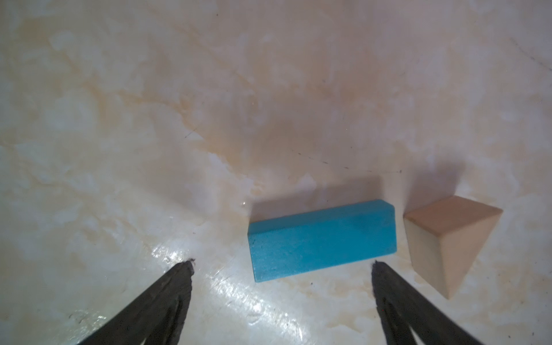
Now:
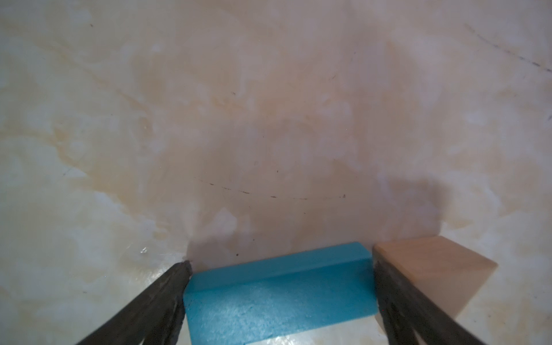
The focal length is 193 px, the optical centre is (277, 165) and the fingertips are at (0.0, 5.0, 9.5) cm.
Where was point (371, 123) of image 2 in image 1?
[428, 114]
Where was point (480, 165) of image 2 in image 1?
[507, 154]
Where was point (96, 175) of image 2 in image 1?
[210, 139]
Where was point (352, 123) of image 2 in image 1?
[413, 112]
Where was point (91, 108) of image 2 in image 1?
[211, 84]
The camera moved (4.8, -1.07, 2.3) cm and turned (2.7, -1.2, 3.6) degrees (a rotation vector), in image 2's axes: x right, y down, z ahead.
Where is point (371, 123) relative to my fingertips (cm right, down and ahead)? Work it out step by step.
Same point in image 1: (428, 114)
Lens distortion: small
Corrected for the turn = (428, 114) rotated by (-2.7, 1.2, -3.6) degrees = (429, 113)
Shift in x = 429 - 371 = 58 px
Pixels from centre = 429 - 277 = 152 px
Depth = (focal length · move right - pixels from centre · move ahead) / shift = (193 · 4.8 - 152 · 2.3) / 58 = (926.4 - 349.6) / 58 = 576.8 / 58 = 9.9 cm
Right of the camera ≈ 4.9 cm
Down from the camera ≈ -2.0 cm
Offset = (right, down, depth) - fingertips = (4.9, -2.0, 9.9) - (0.0, 5.0, 9.5) = (4.9, -7.0, 0.4) cm
Between the fingers? no
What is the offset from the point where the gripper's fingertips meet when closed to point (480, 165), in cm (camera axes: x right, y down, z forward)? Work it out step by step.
Same point in image 1: (507, 154)
Lens distortion: small
Corrected for the turn = (507, 154) rotated by (-2.7, 1.2, -3.6) degrees = (515, 148)
Shift in x = 515 - 480 = 35 px
Pixels from centre = 515 - 277 = 238 px
Depth = (focal length · move right - pixels from centre · move ahead) / shift = (193 · 4.8 - 238 · 2.3) / 35 = (926.4 - 547.4) / 35 = 379 / 35 = 10.8 cm
Right of the camera = (x - centre x) · depth / focal length = (480 - 277) · 10.8 / 193 = 11.4 cm
Down from the camera = (y - centre y) · depth / focal length = (165 - 165) · 10.8 / 193 = 0.0 cm
Offset = (right, down, depth) - fingertips = (11.4, 0.0, 10.8) - (0.0, 5.0, 9.5) = (11.4, -5.0, 1.3) cm
Between the fingers? no
